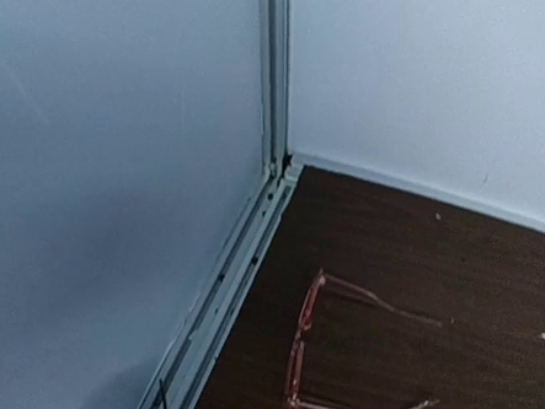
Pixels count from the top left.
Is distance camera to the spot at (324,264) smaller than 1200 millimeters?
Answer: yes
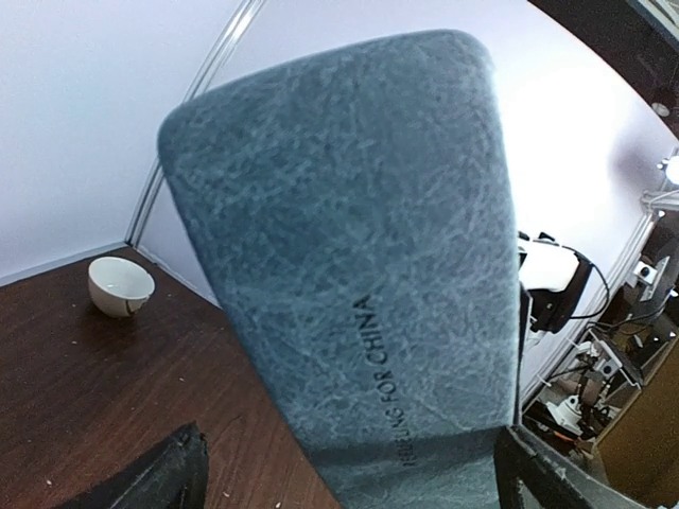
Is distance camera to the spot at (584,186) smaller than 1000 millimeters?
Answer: yes
